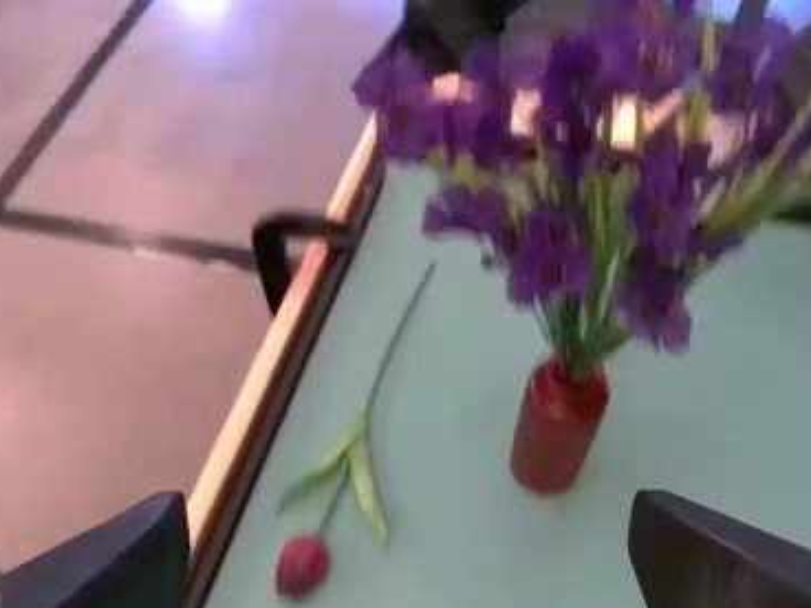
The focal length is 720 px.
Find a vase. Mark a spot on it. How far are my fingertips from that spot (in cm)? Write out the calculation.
Where the fingertips would meet: pixel (410, 527), depth ≈ 11.0 cm
Vase: pixel (558, 430), depth ≈ 45.0 cm
Forward = object depth − fingertip depth = 45.0 − 11.0 = 34.0 cm
Right of the fingertips ≈ 12.5 cm
Down from the fingertips ≈ -0.2 cm
Straight-line distance = √(forward² + right² + down²) = √(34.0² + 12.5² + (-0.2)²) = 36.2 cm
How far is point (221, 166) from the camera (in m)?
2.038
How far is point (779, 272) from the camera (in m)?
0.612
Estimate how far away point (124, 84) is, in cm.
229.8
